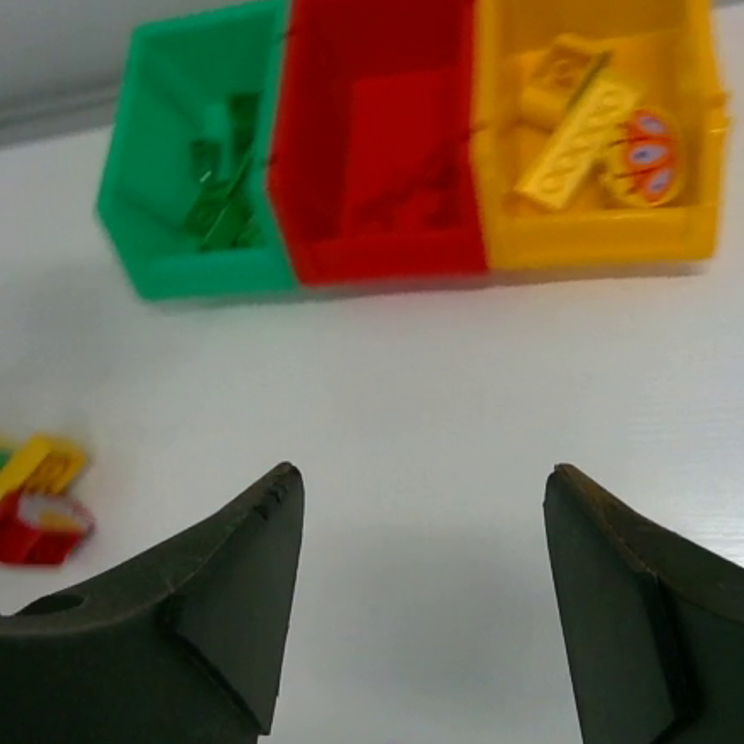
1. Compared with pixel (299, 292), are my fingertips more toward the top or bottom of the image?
bottom
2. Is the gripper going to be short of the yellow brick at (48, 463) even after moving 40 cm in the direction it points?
no
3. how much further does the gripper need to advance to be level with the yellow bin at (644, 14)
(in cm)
35.5 cm
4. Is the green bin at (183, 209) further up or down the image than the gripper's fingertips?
up
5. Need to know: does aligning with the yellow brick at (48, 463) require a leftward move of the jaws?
yes
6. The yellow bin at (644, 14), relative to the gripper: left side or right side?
right
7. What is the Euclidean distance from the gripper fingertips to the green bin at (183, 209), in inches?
15.7 in
